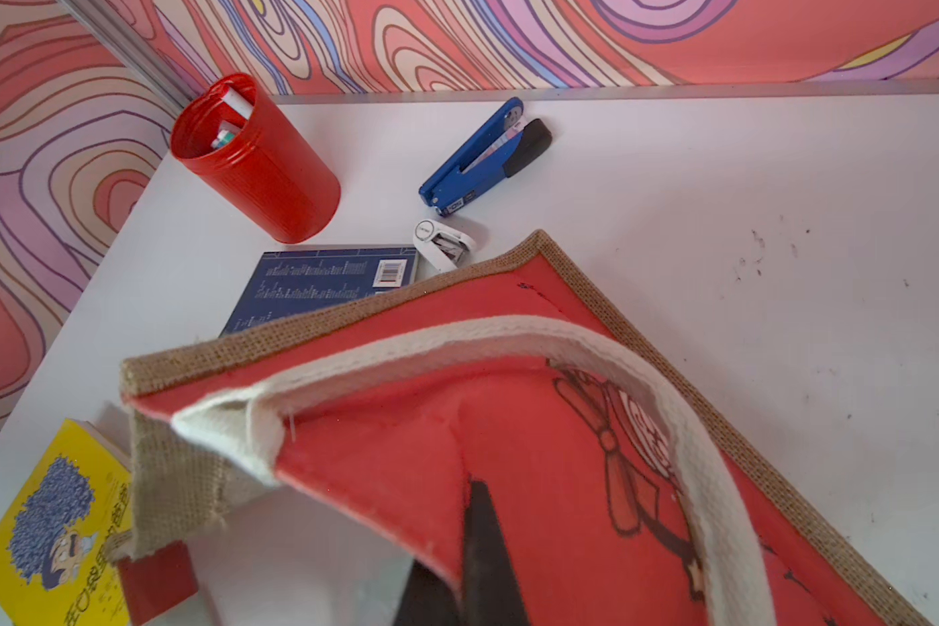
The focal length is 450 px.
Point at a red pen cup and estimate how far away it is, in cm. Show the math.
Position in the image: (266, 172)
Endpoints: (222, 194), (297, 131)
Apparent size = sqrt((297 - 222)**2 + (194 - 131)**2) = 98 px
Real size ~ 9.8 cm
Depth = focal length * real size / apparent size = 450 * 9.8 / 98 = 45.0 cm
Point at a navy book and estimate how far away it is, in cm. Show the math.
Position in the image: (302, 281)
Endpoints: (242, 294), (415, 248)
Apparent size = sqrt((415 - 242)**2 + (294 - 248)**2) = 179 px
Real size ~ 19.2 cm
Depth = focal length * real size / apparent size = 450 * 19.2 / 179 = 48.3 cm
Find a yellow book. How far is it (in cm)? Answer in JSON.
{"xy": [42, 566], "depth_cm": 41.7}
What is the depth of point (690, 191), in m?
0.439
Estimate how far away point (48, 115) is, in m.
0.627
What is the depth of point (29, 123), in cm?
60.8
